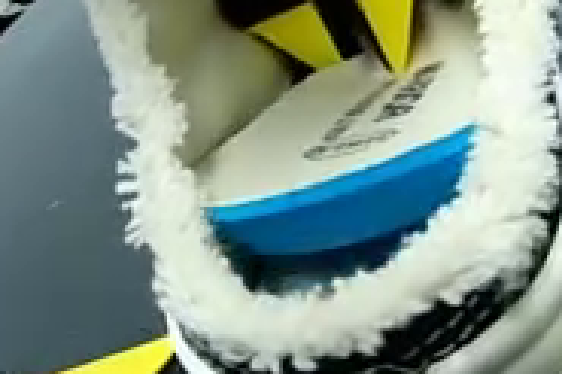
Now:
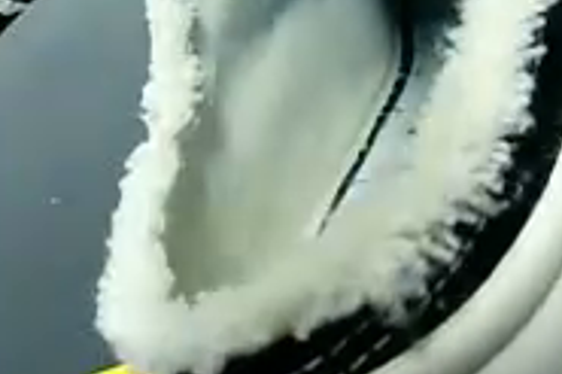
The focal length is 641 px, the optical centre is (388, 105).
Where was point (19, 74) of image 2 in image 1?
[19, 76]
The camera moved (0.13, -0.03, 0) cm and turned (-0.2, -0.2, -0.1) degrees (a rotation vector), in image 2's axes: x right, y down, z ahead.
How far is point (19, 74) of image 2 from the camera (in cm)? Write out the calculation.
Same point in image 1: (19, 76)
Lens distortion: too large to triangulate
Depth ≈ 29.8 cm
